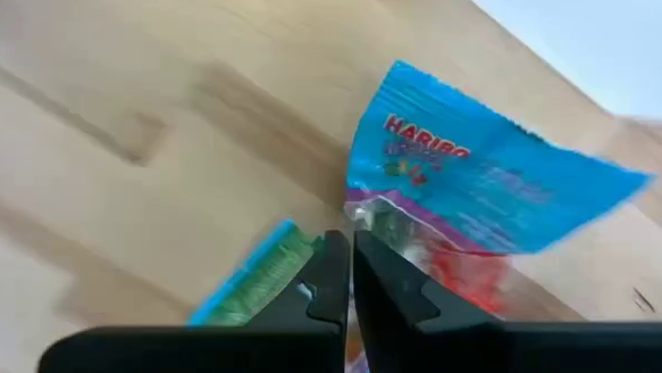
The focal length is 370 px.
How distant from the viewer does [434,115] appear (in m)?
0.107

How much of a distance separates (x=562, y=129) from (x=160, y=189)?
0.456 ft

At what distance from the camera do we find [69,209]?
119 millimetres

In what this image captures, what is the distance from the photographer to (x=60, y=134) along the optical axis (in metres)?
0.116

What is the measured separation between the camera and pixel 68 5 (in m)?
0.111

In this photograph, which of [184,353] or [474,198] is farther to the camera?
[474,198]

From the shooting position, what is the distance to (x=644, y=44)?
127mm

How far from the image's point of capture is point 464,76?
125 millimetres

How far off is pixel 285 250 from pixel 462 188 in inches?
2.41

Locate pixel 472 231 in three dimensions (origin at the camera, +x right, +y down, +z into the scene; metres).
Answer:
(0.047, 0.015, 0.123)

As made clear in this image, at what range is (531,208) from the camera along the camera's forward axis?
4.58 inches

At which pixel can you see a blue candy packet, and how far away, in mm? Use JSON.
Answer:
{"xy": [472, 196], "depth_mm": 117}

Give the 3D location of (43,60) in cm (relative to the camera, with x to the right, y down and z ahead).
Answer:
(-9.0, -3.9, 11.2)

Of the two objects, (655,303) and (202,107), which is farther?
(655,303)

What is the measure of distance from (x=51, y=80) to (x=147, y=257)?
64 millimetres

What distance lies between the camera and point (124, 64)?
0.376ft

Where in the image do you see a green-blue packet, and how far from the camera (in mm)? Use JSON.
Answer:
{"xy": [258, 283], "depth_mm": 128}

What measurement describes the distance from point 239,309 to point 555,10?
14.7cm
